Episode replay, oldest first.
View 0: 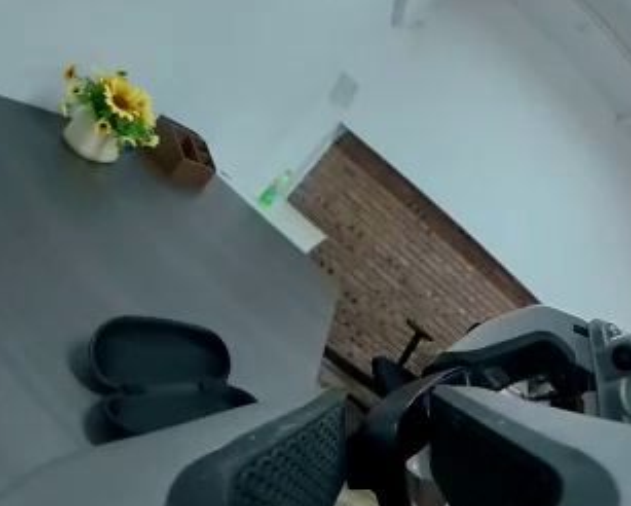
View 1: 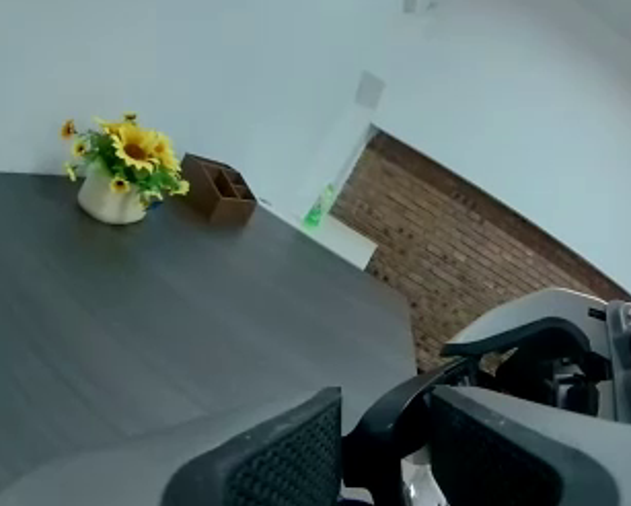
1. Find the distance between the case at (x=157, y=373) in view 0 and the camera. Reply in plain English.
The depth of the case at (x=157, y=373) in view 0 is 0.29 metres.
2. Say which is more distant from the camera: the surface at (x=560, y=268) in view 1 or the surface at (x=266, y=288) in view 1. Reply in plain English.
Of the surface at (x=560, y=268) in view 1 and the surface at (x=266, y=288) in view 1, the camera is farther from the surface at (x=560, y=268) in view 1.
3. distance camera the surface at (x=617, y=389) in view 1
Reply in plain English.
The surface at (x=617, y=389) in view 1 sits 0.12 metres from the camera.
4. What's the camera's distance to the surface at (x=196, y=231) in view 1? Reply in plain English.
In camera coordinates, the surface at (x=196, y=231) in view 1 has a depth of 0.68 metres.
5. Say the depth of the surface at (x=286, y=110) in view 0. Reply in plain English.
The estimated depth of the surface at (x=286, y=110) in view 0 from the camera is 1.55 metres.
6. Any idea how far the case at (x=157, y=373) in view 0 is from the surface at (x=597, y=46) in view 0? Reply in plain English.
A string stretched from the case at (x=157, y=373) in view 0 to the surface at (x=597, y=46) in view 0 would measure 2.66 metres.
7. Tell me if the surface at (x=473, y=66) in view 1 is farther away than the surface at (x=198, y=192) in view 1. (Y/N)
Y
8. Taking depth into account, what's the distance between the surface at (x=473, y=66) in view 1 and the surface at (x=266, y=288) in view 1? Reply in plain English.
The segment joining the surface at (x=473, y=66) in view 1 and the surface at (x=266, y=288) in view 1 has a length of 1.85 metres.
